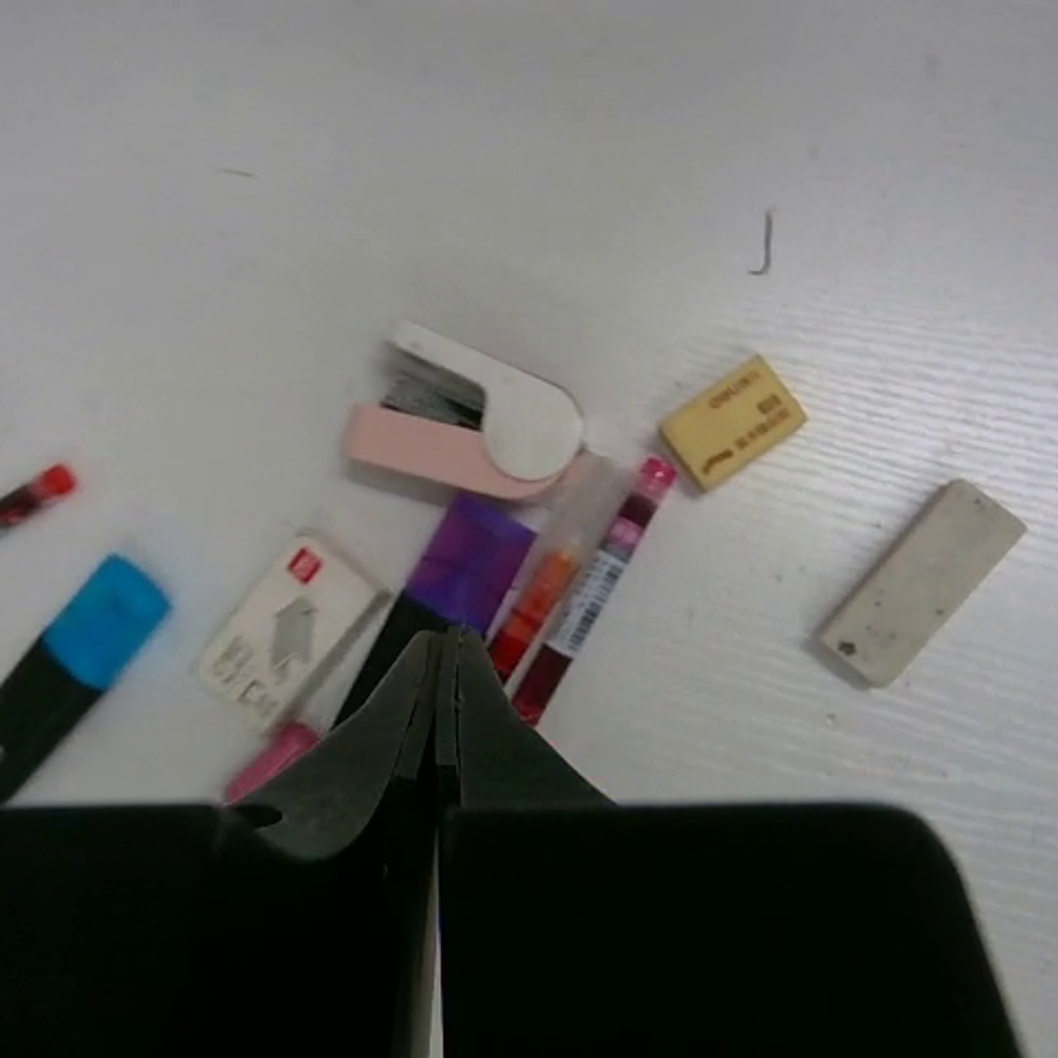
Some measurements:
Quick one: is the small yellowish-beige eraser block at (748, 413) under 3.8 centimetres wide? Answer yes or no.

yes

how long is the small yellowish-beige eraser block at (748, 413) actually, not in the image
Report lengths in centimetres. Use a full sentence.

Taking its longest dimension, the small yellowish-beige eraser block at (748, 413) measures about 3.3 centimetres.

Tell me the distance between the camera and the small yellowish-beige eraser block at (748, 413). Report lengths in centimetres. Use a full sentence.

The small yellowish-beige eraser block at (748, 413) sits 22.8 centimetres from the camera.

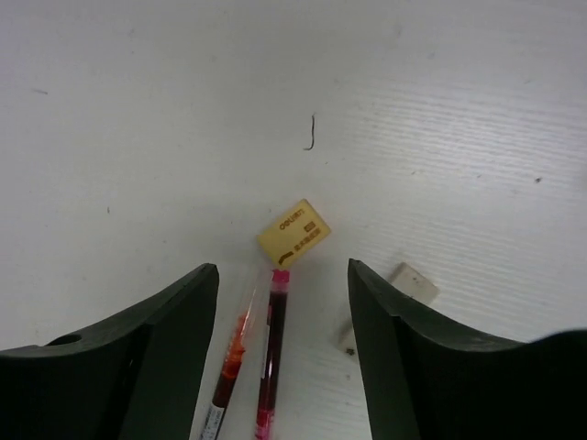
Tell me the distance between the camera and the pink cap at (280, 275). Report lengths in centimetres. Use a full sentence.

The pink cap at (280, 275) sits 19.2 centimetres from the camera.

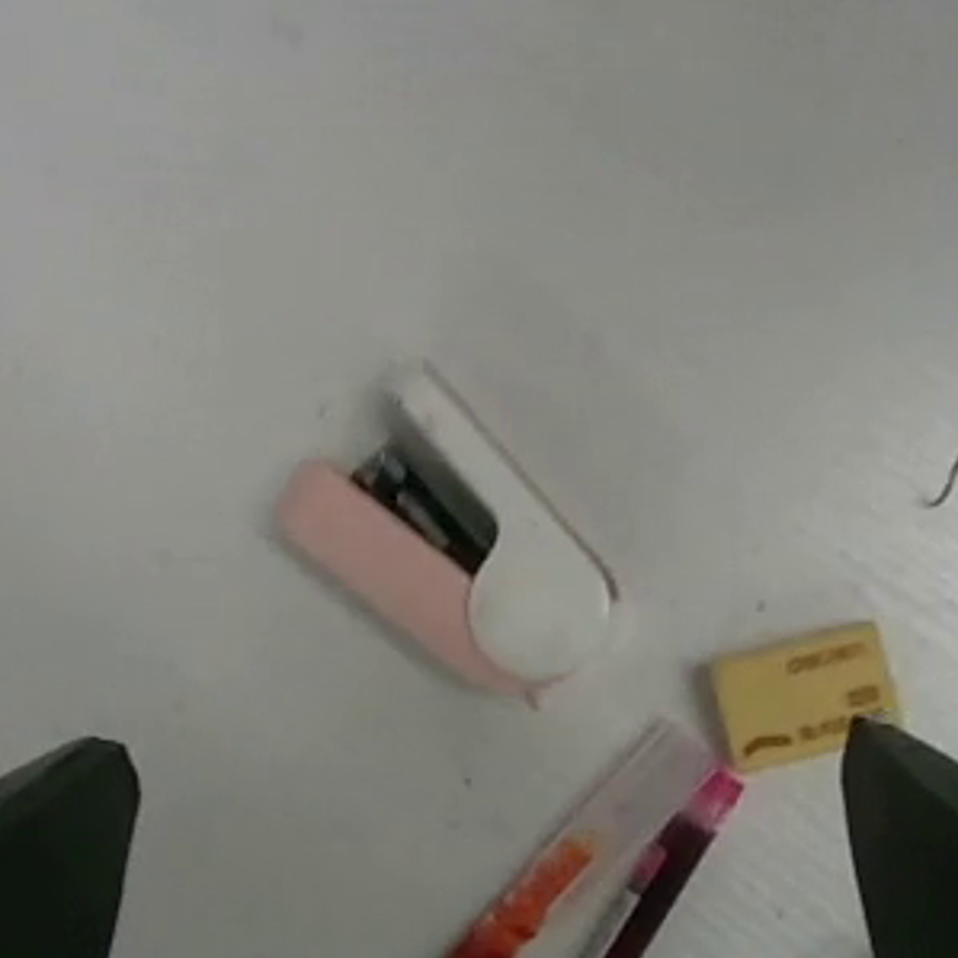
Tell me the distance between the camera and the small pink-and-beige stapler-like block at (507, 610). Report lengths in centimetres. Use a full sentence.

The small pink-and-beige stapler-like block at (507, 610) sits 22.9 centimetres from the camera.

